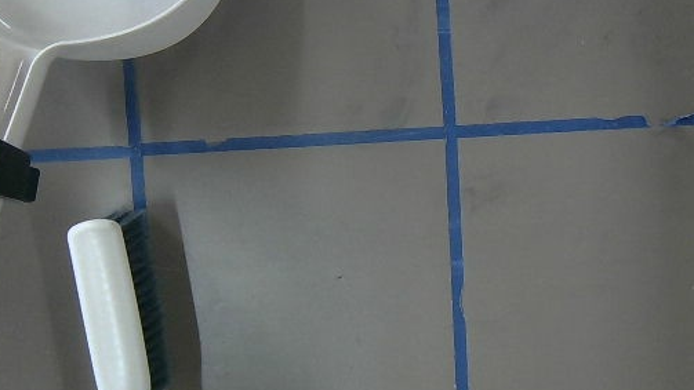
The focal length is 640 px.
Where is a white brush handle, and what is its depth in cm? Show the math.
Position in the image: (109, 308)
Endpoints: (93, 371), (146, 362)
Size in pixels = sqrt((146 - 93)**2 + (371 - 362)**2) = 54 px
True size ~ 3.6 cm
Distance = focal length * true size / size in pixels = 640 * 3.6 / 54 = 42.7 cm
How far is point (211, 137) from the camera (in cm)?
49.3
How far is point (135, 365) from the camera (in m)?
0.449
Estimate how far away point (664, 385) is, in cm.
50.8
